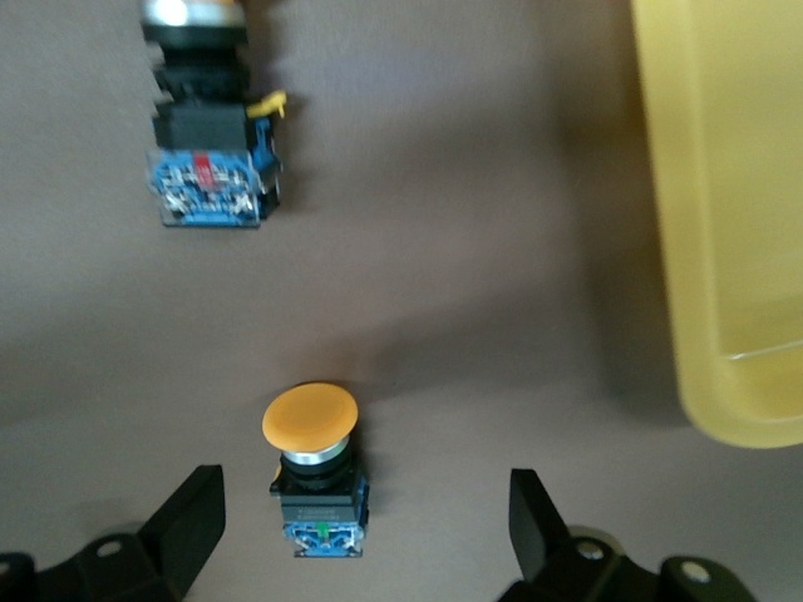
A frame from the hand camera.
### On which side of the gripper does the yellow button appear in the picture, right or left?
Left

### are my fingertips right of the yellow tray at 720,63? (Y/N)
N

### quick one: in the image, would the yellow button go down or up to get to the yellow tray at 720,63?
Up

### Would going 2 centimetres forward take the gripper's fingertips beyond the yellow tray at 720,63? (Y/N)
Y

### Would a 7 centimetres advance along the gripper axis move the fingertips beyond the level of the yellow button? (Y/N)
Y

